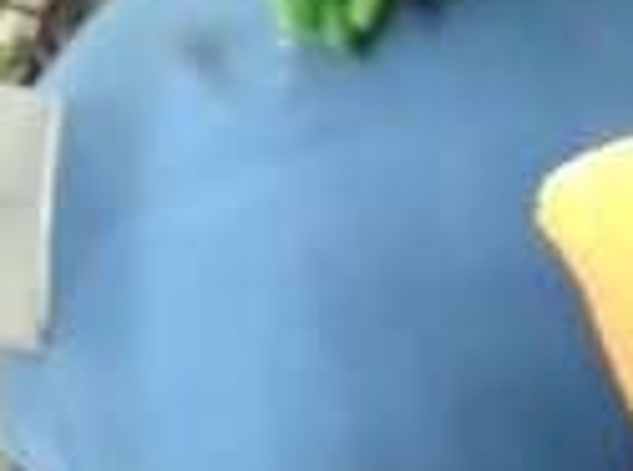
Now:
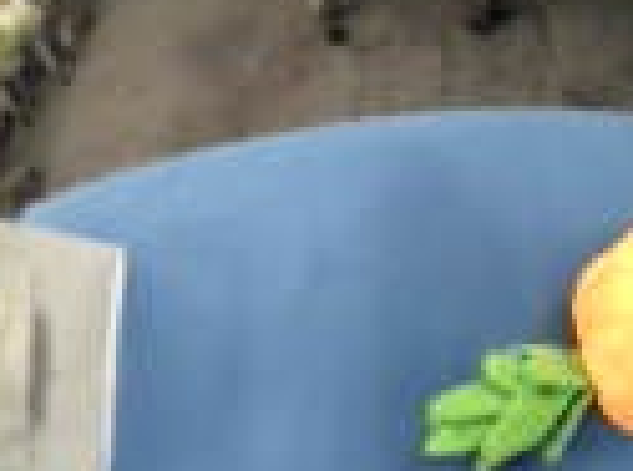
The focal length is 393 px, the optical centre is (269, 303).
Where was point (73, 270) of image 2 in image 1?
[6, 111]
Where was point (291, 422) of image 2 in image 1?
[182, 141]
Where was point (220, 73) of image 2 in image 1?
hidden
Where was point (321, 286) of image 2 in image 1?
[202, 2]
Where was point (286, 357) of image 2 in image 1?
[175, 80]
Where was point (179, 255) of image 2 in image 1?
[98, 68]
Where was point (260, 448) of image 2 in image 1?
[157, 190]
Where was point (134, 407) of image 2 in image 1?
[65, 233]
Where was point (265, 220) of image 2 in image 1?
out of view
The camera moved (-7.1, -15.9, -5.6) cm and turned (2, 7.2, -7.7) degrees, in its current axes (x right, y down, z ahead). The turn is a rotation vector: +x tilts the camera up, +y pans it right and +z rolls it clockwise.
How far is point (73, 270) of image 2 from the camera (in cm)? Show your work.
In image 1: (6, 111)
Lens distortion: too large to triangulate
Estimated depth ≈ 30.3 cm
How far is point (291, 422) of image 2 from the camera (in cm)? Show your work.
In image 1: (182, 141)
Lens distortion: too large to triangulate
Estimated depth ≈ 24.1 cm
